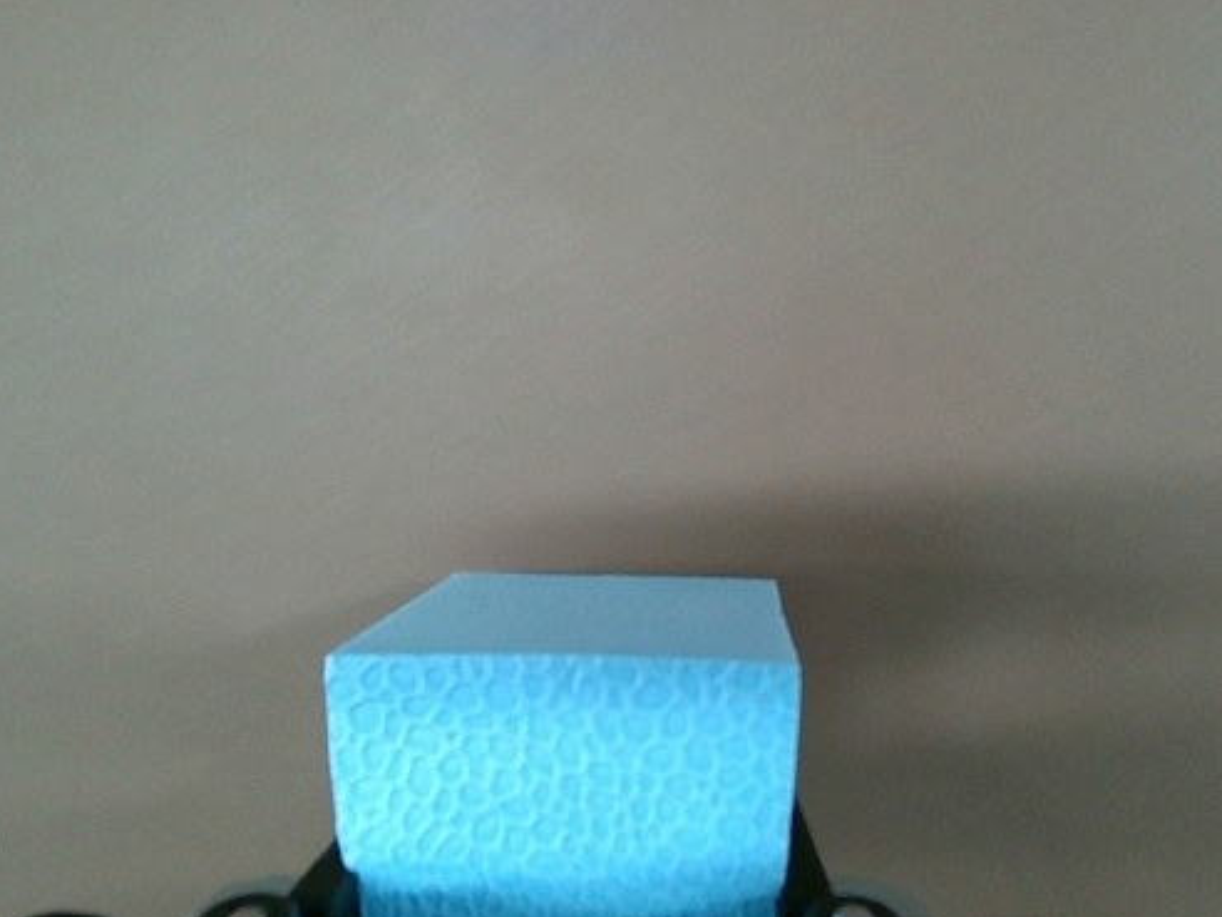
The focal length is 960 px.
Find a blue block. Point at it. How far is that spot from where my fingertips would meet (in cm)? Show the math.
Where the fingertips would meet: at (591, 828), depth ≈ 16.4 cm
Blue block: at (562, 749), depth ≈ 12.2 cm
Ahead = object depth - fingertip depth = 12.2 - 16.4 = -4.2 cm
Right of the fingertips ≈ -0.1 cm
Down from the fingertips ≈ -2.5 cm
Distance = √(ahead² + right² + down²) = √((-4.2)² + (-0.1)² + (-2.5)²) = 4.9 cm
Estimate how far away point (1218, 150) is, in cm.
18.8
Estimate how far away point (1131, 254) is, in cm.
19.1
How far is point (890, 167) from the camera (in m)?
0.190
